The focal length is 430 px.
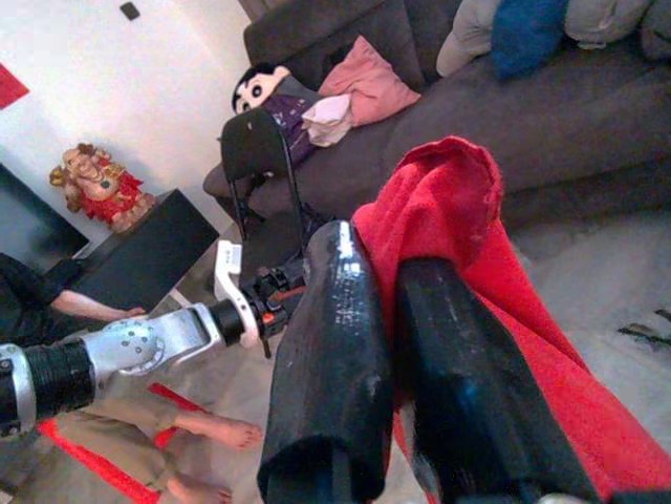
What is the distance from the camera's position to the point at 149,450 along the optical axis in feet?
3.855

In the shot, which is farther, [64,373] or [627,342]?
[627,342]

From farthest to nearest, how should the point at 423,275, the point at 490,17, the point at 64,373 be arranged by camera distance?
the point at 490,17, the point at 64,373, the point at 423,275

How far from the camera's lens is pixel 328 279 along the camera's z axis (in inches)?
2.62

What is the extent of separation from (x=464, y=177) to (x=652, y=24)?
1.017 m

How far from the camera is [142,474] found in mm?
1158

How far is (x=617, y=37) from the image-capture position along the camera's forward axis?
85.2 cm

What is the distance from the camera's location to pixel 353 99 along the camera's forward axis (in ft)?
4.462

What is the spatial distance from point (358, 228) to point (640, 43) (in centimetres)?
107.5

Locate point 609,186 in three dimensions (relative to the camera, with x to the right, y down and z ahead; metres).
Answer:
(0.596, -0.130, 0.912)

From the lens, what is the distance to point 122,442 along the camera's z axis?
114.0 cm

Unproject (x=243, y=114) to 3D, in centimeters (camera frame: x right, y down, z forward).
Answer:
(-25.1, -35.7, 114.8)

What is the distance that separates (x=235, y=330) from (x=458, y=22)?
3.529ft

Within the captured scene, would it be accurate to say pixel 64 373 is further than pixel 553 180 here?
No

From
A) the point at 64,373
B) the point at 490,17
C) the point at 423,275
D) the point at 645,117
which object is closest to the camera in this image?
the point at 423,275

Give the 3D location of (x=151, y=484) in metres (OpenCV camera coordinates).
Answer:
(-0.518, 0.670, 1.176)

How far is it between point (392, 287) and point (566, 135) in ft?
3.212

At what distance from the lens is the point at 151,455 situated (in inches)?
46.28

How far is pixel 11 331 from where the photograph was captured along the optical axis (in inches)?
42.62

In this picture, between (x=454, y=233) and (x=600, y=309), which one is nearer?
(x=454, y=233)

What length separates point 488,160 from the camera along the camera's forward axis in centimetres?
7.3

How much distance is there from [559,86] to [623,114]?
14.4 centimetres

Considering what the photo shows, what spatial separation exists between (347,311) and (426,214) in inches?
0.88
